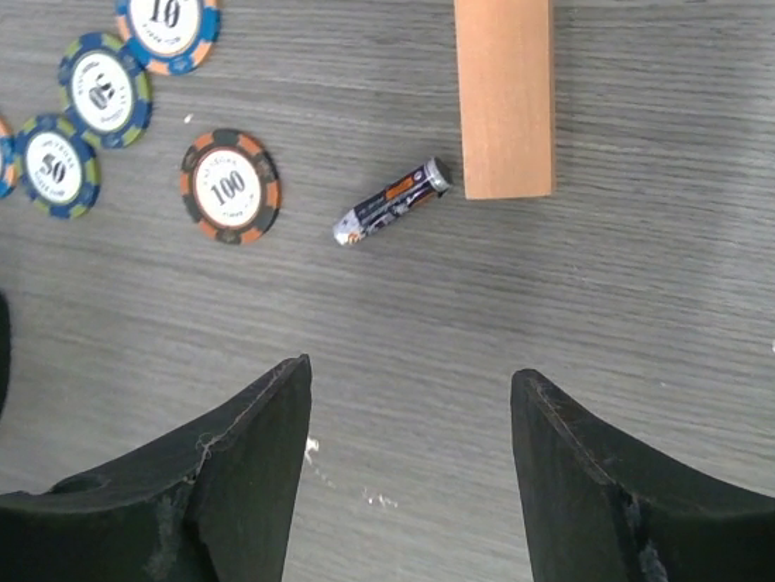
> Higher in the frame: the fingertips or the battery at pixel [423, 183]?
The battery at pixel [423, 183]
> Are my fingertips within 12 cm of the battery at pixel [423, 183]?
Yes
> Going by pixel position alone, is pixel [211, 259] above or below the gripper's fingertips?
Above
